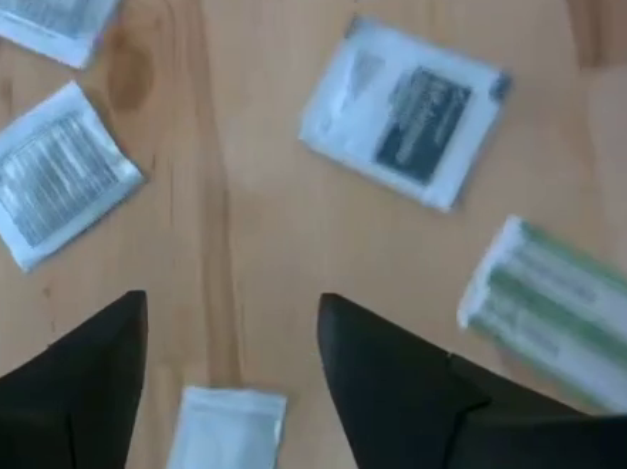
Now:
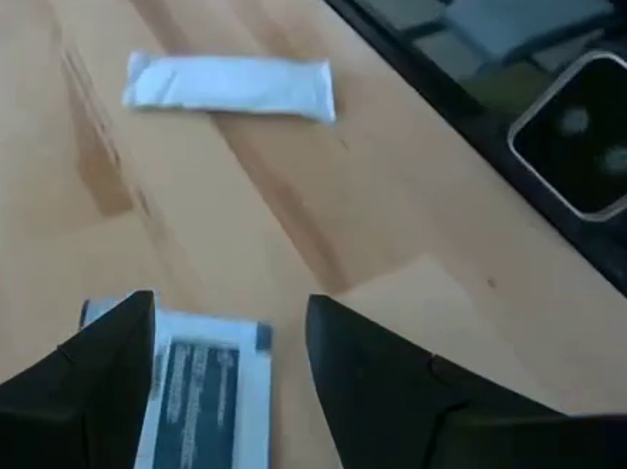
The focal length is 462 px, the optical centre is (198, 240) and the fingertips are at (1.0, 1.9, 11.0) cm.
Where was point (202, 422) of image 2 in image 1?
[422, 137]
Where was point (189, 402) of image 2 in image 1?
[416, 119]
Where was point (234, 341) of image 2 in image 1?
[470, 85]
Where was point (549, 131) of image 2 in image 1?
out of view
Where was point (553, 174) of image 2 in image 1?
out of view
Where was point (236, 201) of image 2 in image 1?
out of view
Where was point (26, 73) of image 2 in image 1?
out of view
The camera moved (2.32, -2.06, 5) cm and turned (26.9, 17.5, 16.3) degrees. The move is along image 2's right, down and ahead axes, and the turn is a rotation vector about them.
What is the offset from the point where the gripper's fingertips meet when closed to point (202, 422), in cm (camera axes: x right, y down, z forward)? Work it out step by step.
Match in image 1: (422, 137)
Lens distortion: small
With the camera's turn undone = (422, 137) rotated by (-26.9, -17.5, -16.3) degrees = (260, 322)
Shift in y = 322 − 422 = -100 px
Pixels from centre = 322 − 240 = 82 px
Depth = (focal length × move down − pixels from centre × move ahead) / shift = (462 × (-2.06) − 82 × 5) / (-100) = (-951.72 − 410) / (-100) = -1361.72 / (-100) = 13.6 cm
Right of the camera = (x − centre x) × depth / focal length = (202 − 198) × 13.6 / 462 = 0.1 cm
Down from the camera = (y − centre y) × depth / focal length = (422 − 240) × 13.6 / 462 = 5.4 cm
From the fingertips = (right, down, depth) − fingertips = (0.1, 5.4, 13.6) − (1.0, 1.9, 11.0) = (-0.9, 3.5, 2.6) cm
Would the fingertips close on that exact spot? no
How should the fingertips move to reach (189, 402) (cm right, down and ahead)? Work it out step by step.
Match in image 1: (416, 119)
Lens distortion: small
With the camera's turn undone = (416, 119) rotated by (-26.9, -17.5, -16.3) degrees = (249, 308)
Shift in y = 308 − 402 = -94 px
Pixels from centre = 308 − 240 = 68 px
Depth = (focal length × move down − pixels from centre × move ahead) / shift = (462 × (-2.06) − 68 × 5) / (-94) = (-951.72 − 340) / (-94) = -1291.72 / (-94) = 13.7 cm
Right of the camera = (x − centre x) × depth / focal length = (189 − 198) × 13.7 / 462 = -0.3 cm
Down from the camera = (y − centre y) × depth / focal length = (402 − 240) × 13.7 / 462 = 4.8 cm
From the fingertips = (right, down, depth) − fingertips = (-0.3, 4.8, 13.7) − (1.0, 1.9, 11.0) = (-1.3, 2.9, 2.7) cm
Would the fingertips close on that exact spot? no
